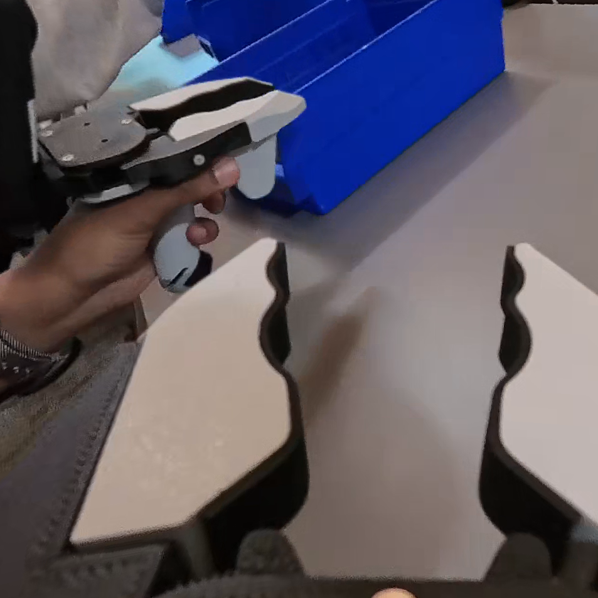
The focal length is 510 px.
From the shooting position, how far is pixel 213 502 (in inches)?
2.76

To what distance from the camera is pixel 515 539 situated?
0.06m

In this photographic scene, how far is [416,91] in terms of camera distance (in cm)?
42.8

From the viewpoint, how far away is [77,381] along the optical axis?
1818mm

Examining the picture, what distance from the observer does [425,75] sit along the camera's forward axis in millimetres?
426

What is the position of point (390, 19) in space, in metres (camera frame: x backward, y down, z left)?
(-0.578, -0.336, -0.112)

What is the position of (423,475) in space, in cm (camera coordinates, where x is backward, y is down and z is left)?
(-22.0, 7.7, -5.7)

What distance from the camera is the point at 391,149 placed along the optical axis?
438 millimetres

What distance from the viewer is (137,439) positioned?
8.1 cm

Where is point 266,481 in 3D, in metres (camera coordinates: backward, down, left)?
(-0.073, 0.025, 0.003)

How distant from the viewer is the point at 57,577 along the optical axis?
6.6 cm

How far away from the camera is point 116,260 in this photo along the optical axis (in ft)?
1.03
